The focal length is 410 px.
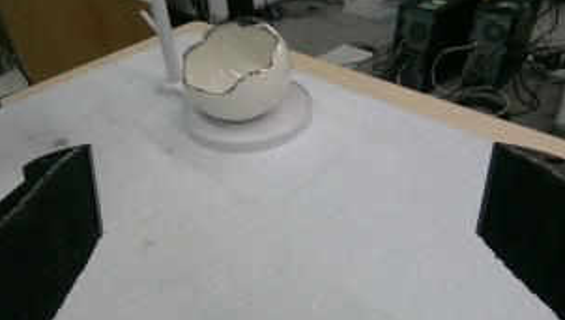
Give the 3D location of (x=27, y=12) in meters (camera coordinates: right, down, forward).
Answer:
(-1.147, -0.664, 1.696)

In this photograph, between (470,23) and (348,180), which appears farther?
(470,23)

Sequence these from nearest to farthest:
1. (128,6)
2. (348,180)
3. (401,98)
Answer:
(348,180), (401,98), (128,6)

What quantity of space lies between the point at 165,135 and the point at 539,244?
18.76 inches

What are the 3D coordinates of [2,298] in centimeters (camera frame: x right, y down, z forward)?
(-4.1, 2.0, 5.6)

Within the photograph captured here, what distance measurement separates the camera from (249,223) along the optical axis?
0.39m

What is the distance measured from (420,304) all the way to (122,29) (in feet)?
6.89

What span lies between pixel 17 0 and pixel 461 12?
6.203 ft

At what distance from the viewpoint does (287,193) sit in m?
0.42

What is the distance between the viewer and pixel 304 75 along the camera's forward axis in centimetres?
61.2

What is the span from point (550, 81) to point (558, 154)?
5.359ft

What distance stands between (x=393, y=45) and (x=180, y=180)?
5.014 feet

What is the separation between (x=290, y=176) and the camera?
436 mm

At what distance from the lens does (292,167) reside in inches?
17.66

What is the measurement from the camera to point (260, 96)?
0.46 metres

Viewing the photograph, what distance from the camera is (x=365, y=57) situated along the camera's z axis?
5.750 feet

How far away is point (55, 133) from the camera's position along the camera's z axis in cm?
52.9

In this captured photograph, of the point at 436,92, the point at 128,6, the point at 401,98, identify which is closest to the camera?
the point at 401,98

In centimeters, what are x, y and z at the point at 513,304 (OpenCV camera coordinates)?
(16.7, 10.4, 31.5)

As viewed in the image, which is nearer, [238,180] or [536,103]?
[238,180]

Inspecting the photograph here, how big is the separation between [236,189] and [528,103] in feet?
5.37

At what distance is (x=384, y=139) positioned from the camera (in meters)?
0.48
